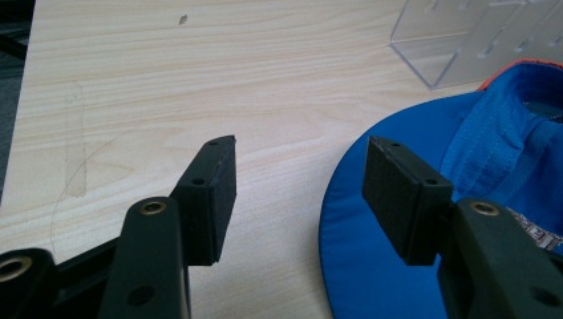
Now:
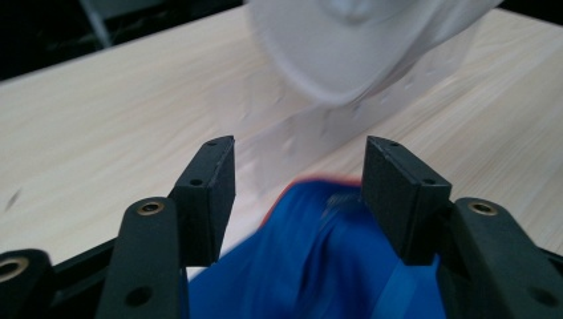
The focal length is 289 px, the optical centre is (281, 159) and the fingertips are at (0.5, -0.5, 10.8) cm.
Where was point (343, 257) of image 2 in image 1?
[553, 150]
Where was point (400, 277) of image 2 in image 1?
out of view
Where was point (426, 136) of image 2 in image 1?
out of view
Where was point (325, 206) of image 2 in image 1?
[524, 106]
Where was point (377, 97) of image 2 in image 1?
out of view
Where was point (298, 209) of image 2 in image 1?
[510, 96]
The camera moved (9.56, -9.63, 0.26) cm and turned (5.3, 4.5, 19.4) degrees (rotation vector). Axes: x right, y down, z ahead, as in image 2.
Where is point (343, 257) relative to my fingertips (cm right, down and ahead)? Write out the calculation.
Match in image 1: (553, 150)
Lens distortion: small
With the camera's turn undone = (553, 150) rotated by (-5.3, -4.5, -19.4) degrees = (498, 96)
Disparity in y = 96 - 257 = -161 px
Pixels from centre = 96 - 159 = -63 px
Depth = (focal length * move down - pixels from centre * move ahead) / disparity = (289 * (-9.63) - (-63) * 0.26) / (-161) = (-2783.07 - (-16.38)) / (-161) = -2766.69 / (-161) = 17.2 cm
Right of the camera = (x - centre x) * depth / focal length = (343 - 281) * 17.2 / 289 = 3.7 cm
Down from the camera = (y - centre y) * depth / focal length = (257 - 159) * 17.2 / 289 = 5.8 cm
From the fingertips = (right, down, depth) - fingertips = (3.7, 5.8, 17.2) - (0.5, -0.5, 10.8) = (3.2, 6.3, 6.4) cm
Between the fingers? no
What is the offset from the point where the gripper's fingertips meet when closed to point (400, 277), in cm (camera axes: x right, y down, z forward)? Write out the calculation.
Match in image 1: out of view, so can't triangulate
Depth by eye: about 15.5 cm
Right of the camera = (x - centre x) * depth / focal length = (400 - 281) * 15.5 / 289 = 6.4 cm
Down from the camera = (y - centre y) * depth / focal length = (277 - 159) * 15.5 / 289 = 6.3 cm
From the fingertips = (right, down, depth) - fingertips = (6.4, 6.3, 15.5) - (0.5, -0.5, 10.8) = (5.9, 6.8, 4.7) cm
Between the fingers? no
